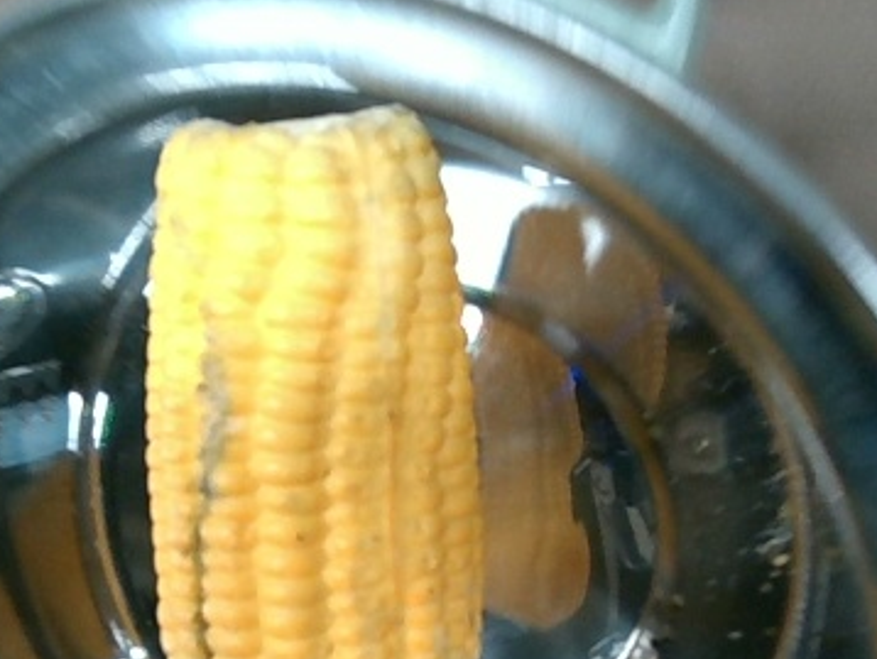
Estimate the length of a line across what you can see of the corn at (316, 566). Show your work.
Actual span: about 4.8 cm
Edge pixels: (157, 579), (484, 554)
Apparent span = sqrt((484 - 157)^2 + (579 - 554)^2) = 328 px
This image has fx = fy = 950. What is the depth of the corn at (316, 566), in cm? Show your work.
Depth = focal length * actual span / apparent span = 950 * 4.8 / 328 = 13.9 cm
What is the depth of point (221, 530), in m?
0.128
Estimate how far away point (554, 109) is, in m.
0.154
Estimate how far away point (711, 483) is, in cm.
20.9
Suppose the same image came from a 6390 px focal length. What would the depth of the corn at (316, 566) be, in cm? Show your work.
Depth = focal length * actual span / apparent span = 6390 * 4.8 / 328 = 93.5 cm
